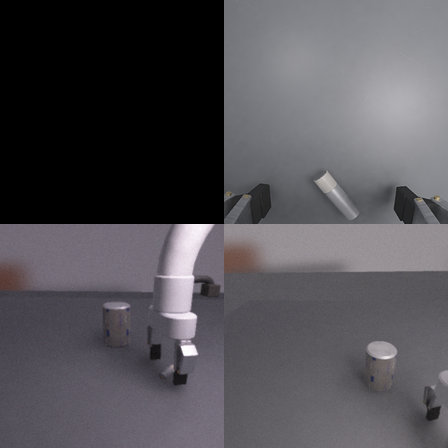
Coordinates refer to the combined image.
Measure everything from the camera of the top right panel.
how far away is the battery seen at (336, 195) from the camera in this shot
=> 14.7 centimetres
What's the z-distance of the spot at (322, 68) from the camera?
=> 15.5 centimetres
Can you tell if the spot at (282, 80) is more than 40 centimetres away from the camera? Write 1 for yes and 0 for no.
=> 0
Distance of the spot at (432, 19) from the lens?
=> 15.7 centimetres
